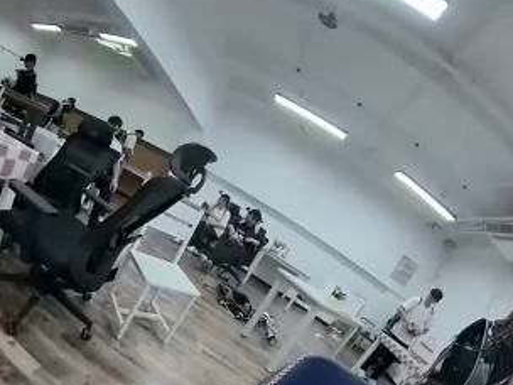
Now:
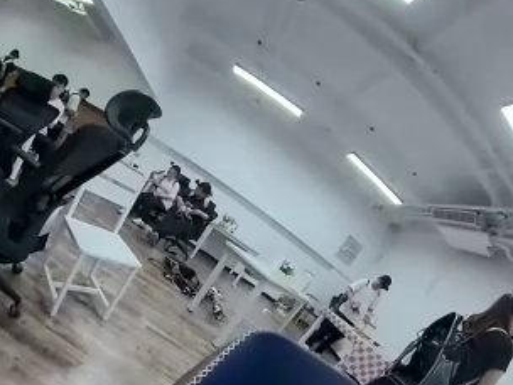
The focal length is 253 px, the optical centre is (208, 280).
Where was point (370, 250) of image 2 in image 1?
[426, 269]
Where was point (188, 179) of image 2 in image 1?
[238, 207]
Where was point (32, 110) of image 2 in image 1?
[95, 153]
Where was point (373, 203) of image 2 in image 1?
[426, 220]
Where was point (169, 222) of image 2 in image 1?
[221, 249]
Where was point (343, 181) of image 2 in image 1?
[394, 200]
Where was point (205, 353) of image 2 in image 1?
[258, 378]
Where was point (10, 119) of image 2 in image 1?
[77, 162]
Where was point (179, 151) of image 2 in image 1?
[229, 180]
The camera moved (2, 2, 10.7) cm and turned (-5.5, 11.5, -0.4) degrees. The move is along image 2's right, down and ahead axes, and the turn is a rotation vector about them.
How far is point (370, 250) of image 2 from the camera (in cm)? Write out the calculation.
Match in image 1: (426, 269)
Lens distortion: too large to triangulate
Depth ≈ 515.4 cm
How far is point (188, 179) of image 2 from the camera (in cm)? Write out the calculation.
Match in image 1: (238, 207)
Lens distortion: small
Corrected for the turn = (238, 207) rotated by (5.5, -11.5, 0.4) degrees = (188, 180)
Disparity in y = 180 - 179 = 1 px, too small to triangulate
Depth ≈ 468.7 cm
